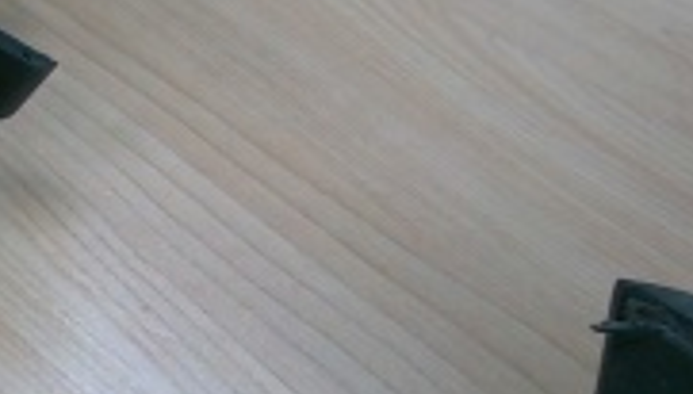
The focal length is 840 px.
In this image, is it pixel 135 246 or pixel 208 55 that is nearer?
pixel 135 246

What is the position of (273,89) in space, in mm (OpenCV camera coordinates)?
(-25, -36, 283)

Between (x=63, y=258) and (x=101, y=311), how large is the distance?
0.023m

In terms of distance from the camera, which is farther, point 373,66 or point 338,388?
point 373,66

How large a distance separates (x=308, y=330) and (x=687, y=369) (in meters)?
0.138

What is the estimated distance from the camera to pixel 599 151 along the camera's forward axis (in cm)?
27.8

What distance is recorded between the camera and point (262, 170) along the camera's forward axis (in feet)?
0.841

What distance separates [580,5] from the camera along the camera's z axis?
1.095ft

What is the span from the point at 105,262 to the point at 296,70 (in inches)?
4.09

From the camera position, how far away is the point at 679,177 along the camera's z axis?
27.3 cm

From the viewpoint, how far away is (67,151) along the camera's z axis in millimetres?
253

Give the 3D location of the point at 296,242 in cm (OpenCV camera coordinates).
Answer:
(-1.5, 1.3, 23.7)

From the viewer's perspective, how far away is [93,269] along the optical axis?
8.72 inches

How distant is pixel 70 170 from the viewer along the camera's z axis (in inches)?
9.74

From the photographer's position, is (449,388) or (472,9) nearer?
(449,388)

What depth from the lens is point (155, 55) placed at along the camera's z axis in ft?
0.955

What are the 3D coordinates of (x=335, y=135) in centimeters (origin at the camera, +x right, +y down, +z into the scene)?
(-0.5, -1.9, 27.1)

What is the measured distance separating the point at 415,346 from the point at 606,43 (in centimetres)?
15.4

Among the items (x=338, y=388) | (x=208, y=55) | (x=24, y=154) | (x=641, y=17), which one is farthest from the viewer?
(x=641, y=17)

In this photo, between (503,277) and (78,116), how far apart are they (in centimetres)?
14.1

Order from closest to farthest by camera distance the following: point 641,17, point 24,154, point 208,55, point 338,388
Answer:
point 338,388, point 24,154, point 208,55, point 641,17

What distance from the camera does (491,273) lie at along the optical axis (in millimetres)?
237

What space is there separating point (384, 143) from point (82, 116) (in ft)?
0.320
